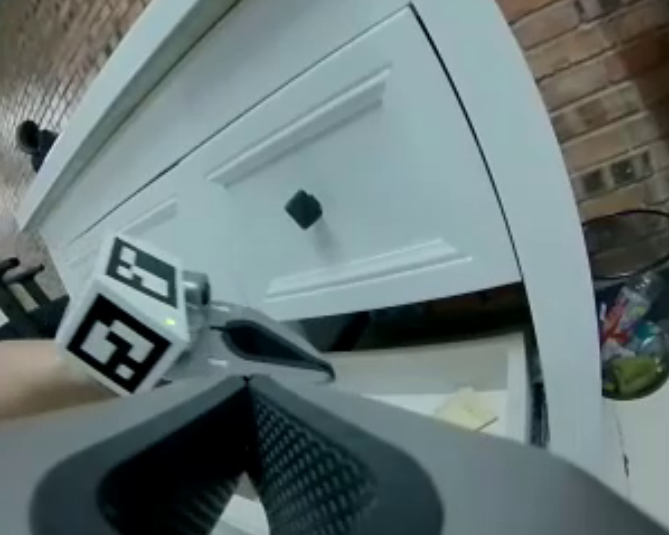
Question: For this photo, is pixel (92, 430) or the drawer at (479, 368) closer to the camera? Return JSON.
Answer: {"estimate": "pixel (92, 430)"}

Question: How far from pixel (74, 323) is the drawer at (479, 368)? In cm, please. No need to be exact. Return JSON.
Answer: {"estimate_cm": 35}

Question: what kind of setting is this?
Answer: It's indoors at a white cabinet with drawers, with brick behind it.

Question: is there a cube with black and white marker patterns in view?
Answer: yes, on the left

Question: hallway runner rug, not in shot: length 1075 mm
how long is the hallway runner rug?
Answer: The hallway runner rug is 1075 mm long.

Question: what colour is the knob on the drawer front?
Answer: black

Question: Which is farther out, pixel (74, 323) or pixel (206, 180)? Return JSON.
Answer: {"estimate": "pixel (206, 180)"}

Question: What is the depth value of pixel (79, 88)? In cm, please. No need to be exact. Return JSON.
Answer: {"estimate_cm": 103}

